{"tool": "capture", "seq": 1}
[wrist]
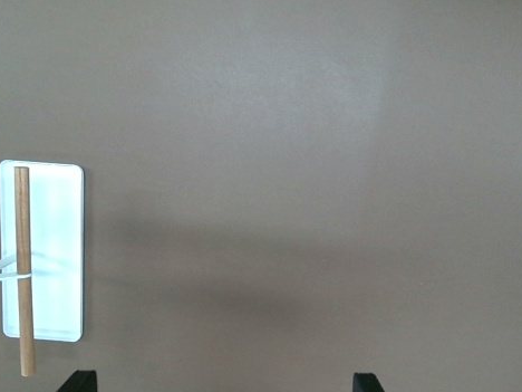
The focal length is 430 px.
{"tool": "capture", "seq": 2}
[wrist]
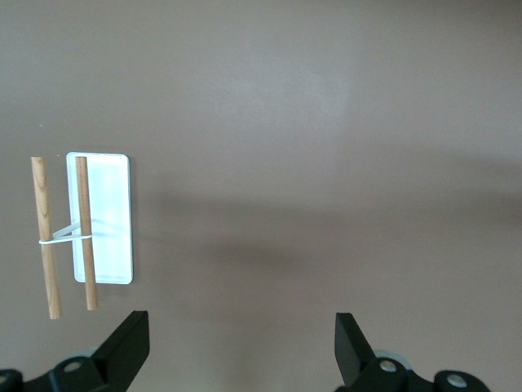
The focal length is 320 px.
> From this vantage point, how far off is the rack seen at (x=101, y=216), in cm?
About 56.2 cm
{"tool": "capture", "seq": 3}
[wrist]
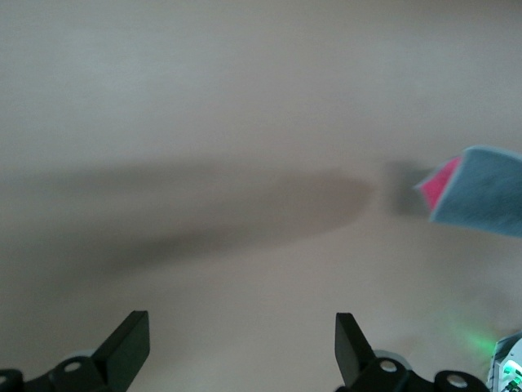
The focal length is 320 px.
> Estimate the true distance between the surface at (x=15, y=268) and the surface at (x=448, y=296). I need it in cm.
About 80.2 cm
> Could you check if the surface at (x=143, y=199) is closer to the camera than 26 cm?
No
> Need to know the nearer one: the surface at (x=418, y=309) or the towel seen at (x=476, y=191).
The towel seen at (x=476, y=191)
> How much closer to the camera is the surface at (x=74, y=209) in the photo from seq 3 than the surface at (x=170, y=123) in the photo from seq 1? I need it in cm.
16.9 cm
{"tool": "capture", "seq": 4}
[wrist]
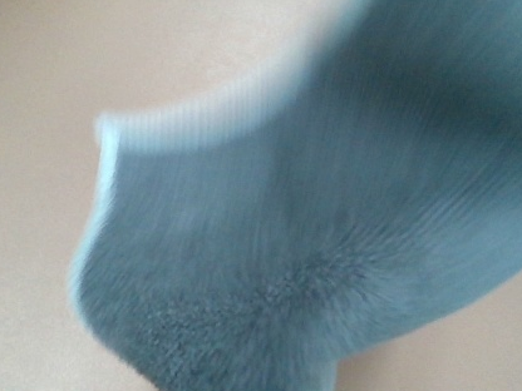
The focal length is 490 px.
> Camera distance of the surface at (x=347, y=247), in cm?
About 13.7 cm
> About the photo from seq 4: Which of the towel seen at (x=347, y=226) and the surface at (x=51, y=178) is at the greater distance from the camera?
The surface at (x=51, y=178)
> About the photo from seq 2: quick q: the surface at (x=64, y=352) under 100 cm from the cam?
Yes
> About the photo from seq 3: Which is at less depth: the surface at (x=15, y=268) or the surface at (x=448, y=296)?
The surface at (x=15, y=268)
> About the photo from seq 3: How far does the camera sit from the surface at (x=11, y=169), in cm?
About 34.3 cm
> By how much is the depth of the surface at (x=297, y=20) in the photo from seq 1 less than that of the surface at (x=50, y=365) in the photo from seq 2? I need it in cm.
9.4 cm
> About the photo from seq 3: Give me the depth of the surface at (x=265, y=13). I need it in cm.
About 40.5 cm
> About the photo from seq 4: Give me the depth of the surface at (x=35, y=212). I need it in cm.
About 33.1 cm
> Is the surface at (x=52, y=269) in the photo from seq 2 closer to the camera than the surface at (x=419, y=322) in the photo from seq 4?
No
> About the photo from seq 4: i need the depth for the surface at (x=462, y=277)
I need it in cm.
About 13.8 cm
